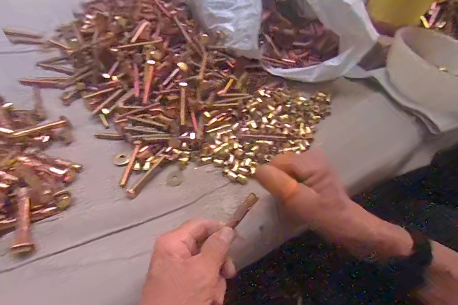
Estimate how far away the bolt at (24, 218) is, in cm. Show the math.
Endpoints: (22, 187), (22, 257)
Physical size ≈ 6.9 cm
Size in the image = 257 − 187 = 70 px
Focal length ≈ 250 px
Depth = focal length × physical size / size in the image = 250 × 6.9 / 70 = 24.6 cm
